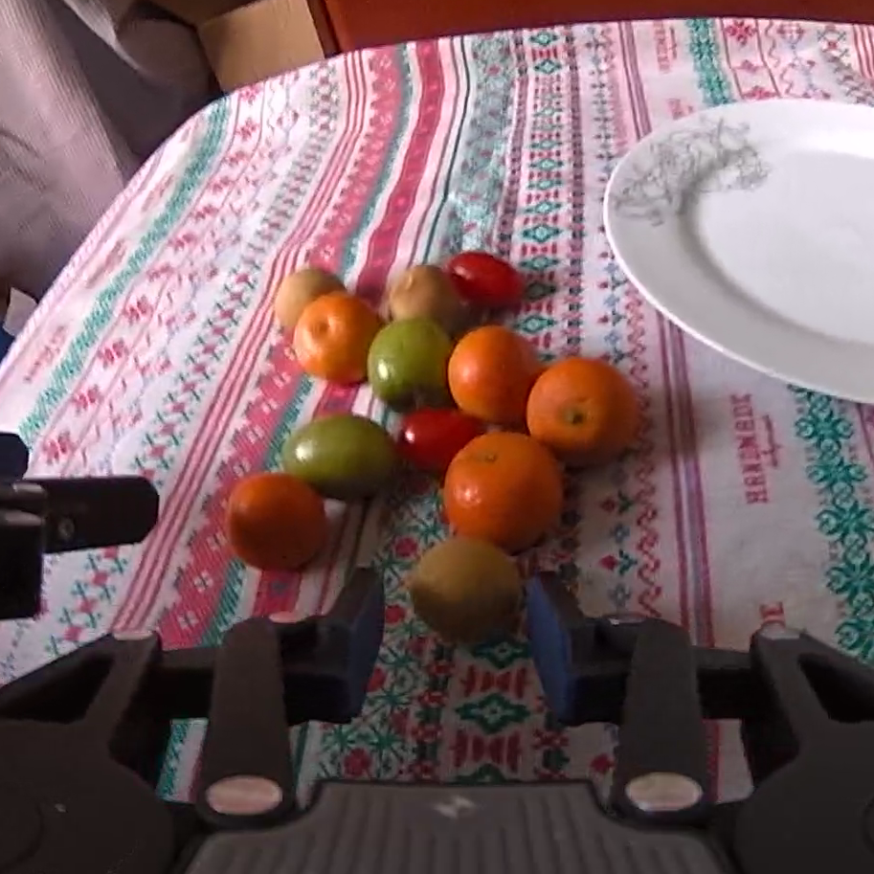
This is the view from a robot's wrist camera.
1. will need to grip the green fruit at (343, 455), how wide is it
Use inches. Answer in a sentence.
A grasp on the green fruit at (343, 455) requires a jaw opening of about 1.2 inches.
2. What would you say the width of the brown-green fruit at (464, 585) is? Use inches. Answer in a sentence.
The breadth of the brown-green fruit at (464, 585) is about 1.0 inches.
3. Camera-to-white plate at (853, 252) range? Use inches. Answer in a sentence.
The camera's distance to the white plate at (853, 252) comes out to 9.4 inches.
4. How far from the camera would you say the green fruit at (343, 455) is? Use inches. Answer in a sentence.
The camera is separated from the green fruit at (343, 455) by 8.1 inches.
